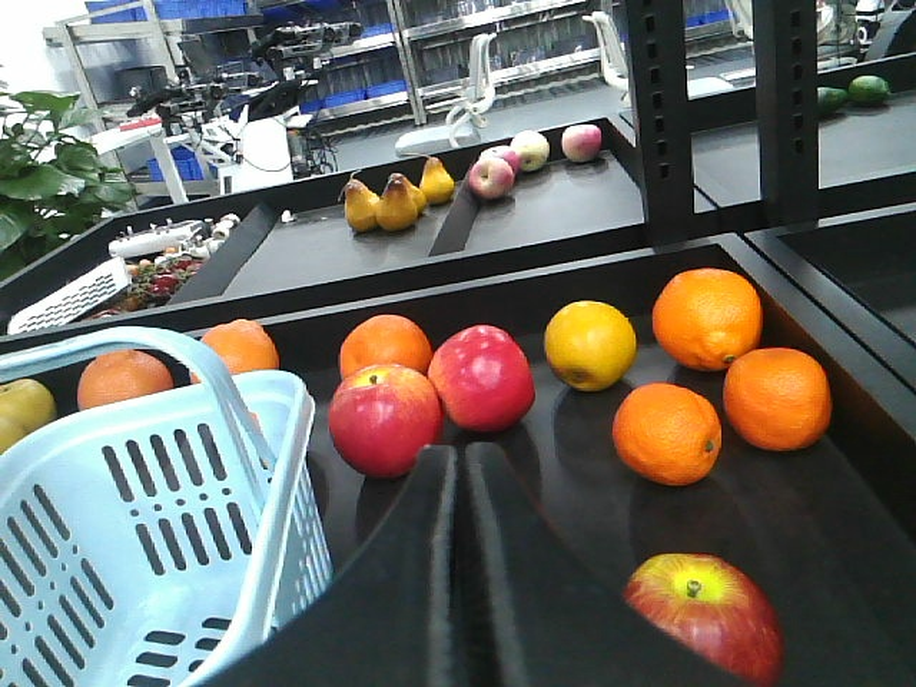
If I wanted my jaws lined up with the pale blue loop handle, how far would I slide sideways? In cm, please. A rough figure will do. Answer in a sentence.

The left/right displacement of the pale blue loop handle relative to the tool tip is 18 centimeters to the left.

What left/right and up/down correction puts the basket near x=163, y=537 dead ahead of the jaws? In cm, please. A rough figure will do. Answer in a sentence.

The alignment correction needed for the basket near x=163, y=537 in the end effector's frame is 20 centimeters to the left and 25 centimeters down.

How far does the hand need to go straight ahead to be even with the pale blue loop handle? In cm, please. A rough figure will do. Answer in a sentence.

The fingertips would come level with the pale blue loop handle after a forward move of 19 centimeters.

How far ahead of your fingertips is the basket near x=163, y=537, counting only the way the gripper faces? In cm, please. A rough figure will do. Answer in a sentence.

Ignoring sideways offset, the basket near x=163, y=537 is ahead of the fingertips along the tool axis by 31 centimeters.

